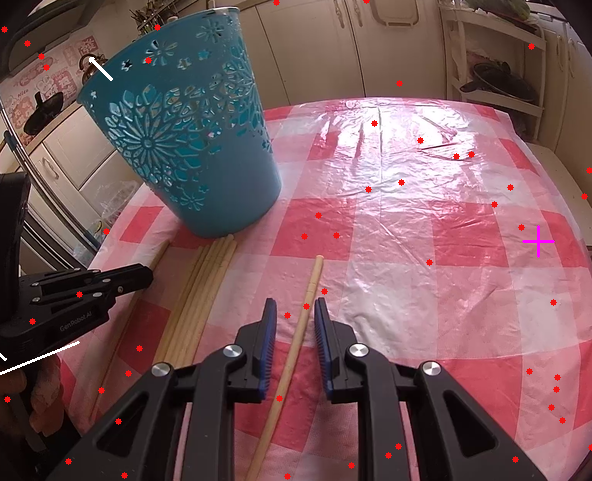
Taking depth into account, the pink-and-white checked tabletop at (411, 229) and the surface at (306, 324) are 0.092 metres apart.
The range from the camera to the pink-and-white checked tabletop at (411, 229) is 0.146 metres.
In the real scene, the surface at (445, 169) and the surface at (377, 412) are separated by 0.199 metres, point to point.
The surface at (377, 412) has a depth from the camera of 0.048 metres.
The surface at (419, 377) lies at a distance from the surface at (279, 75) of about 1.187 metres.
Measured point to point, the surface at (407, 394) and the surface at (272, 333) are 0.064 metres apart.
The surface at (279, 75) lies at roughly 0.914 metres from the camera.
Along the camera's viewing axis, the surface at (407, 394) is 0.061 metres out.
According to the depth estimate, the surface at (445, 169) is 0.172 metres from the camera.
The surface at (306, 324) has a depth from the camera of 0.126 metres.
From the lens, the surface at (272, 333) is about 0.101 metres away.
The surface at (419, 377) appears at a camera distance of 0.062 metres.
